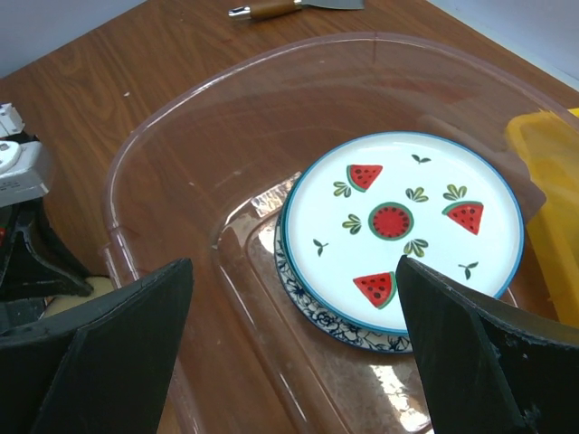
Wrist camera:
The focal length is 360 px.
what's the forward distance to the yellow tray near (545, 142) from the fingertips along the gripper's axis
Round it. Answer in a sentence.
That'd be 14 cm.
Is the gripper more to the left than the yellow tray is? Return a boolean.
true
